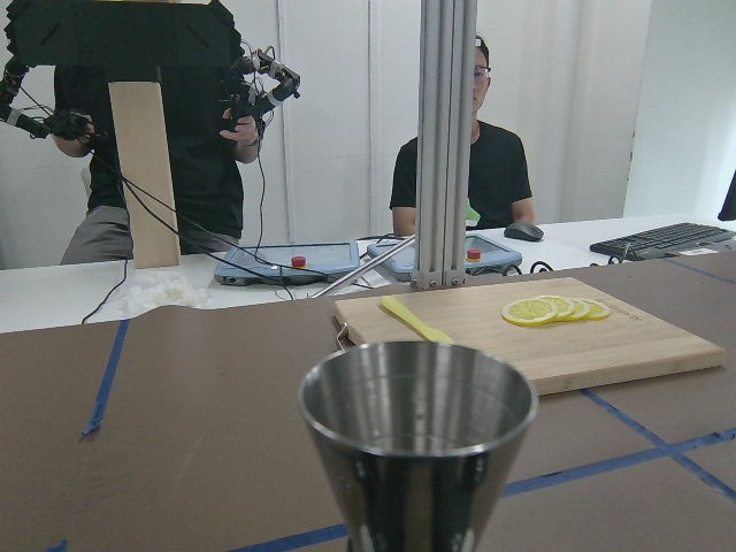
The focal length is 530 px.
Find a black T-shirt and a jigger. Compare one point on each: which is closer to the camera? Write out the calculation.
Black T-shirt: pixel (499, 178), depth: about 181.1 cm
Jigger: pixel (430, 485), depth: about 16.9 cm
Compare the depths: 16.9 < 181.1
Answer: jigger
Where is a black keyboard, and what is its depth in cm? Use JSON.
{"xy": [668, 240], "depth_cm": 130.0}
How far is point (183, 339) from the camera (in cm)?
57.6
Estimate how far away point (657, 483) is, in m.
0.352
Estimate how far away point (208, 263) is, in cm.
121.3
